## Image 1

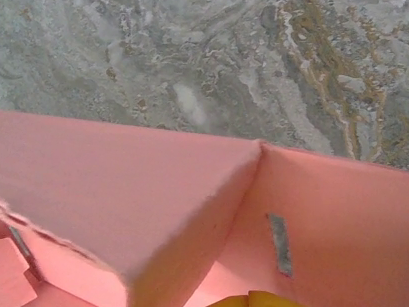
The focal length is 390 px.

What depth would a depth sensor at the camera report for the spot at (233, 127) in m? 0.233 m
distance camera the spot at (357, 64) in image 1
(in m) 0.211 m
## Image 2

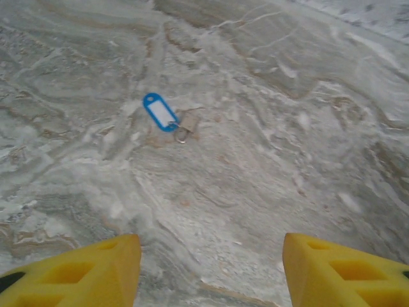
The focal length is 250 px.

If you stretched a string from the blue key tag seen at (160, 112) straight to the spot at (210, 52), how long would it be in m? 0.102 m
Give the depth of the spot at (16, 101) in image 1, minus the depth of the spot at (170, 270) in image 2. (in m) 0.066 m
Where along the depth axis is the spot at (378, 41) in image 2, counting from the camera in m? 0.379 m
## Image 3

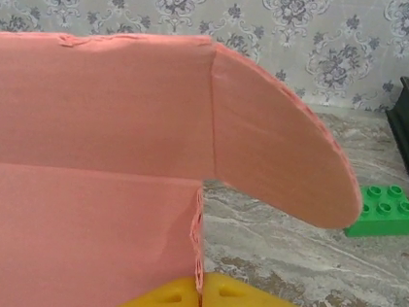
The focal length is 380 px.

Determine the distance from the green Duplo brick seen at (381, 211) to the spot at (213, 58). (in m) 0.236 m
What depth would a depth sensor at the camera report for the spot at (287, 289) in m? 0.240 m
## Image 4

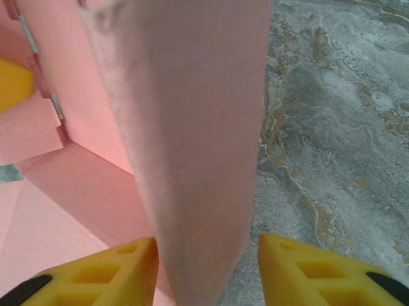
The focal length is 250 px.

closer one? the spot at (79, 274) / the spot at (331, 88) The spot at (79, 274)
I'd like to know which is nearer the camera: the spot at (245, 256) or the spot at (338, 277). The spot at (338, 277)
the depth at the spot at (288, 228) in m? 0.190 m
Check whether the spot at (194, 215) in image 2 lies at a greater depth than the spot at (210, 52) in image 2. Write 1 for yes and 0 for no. 0
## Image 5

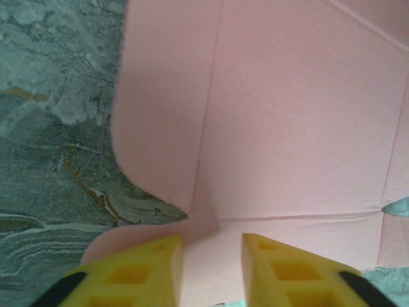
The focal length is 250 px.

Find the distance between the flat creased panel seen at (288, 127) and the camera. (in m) 0.115 m
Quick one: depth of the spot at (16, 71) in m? 0.065 m
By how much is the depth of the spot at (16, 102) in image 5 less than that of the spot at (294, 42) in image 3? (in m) 0.323 m
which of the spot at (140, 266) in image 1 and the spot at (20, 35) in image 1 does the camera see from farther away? The spot at (20, 35) in image 1
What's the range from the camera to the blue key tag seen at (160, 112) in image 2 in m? 0.273 m
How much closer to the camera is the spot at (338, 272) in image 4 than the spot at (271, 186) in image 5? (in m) 0.049 m
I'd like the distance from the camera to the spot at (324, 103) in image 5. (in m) 0.124 m
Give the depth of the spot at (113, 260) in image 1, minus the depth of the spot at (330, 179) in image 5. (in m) -0.067 m
